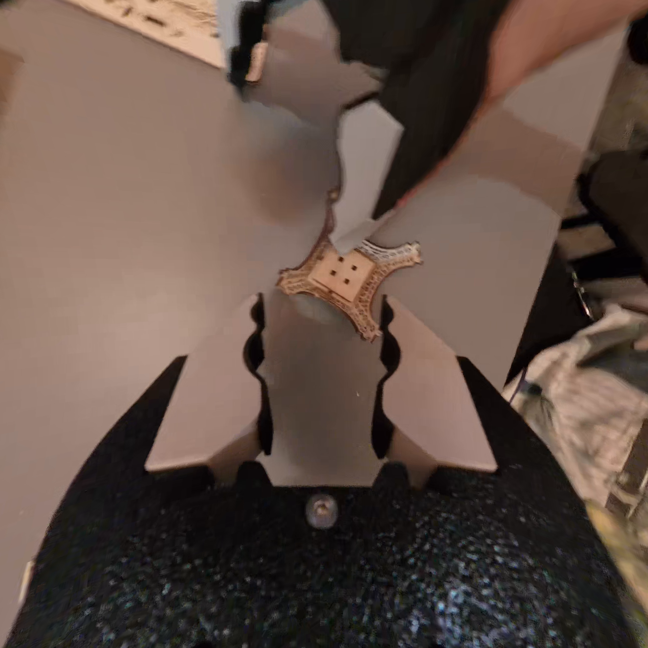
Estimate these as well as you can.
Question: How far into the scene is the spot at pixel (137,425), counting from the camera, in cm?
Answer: Around 6.9 centimetres.

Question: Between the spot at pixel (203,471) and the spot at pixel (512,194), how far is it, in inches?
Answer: It's about 11.2 inches.

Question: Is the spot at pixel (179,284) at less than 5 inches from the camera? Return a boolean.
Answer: False

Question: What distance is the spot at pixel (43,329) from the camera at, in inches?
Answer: 6.0 inches, roughly.

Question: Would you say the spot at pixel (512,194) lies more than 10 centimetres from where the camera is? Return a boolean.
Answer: True

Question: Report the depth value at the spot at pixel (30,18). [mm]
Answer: The camera is 140 millimetres from the spot at pixel (30,18).

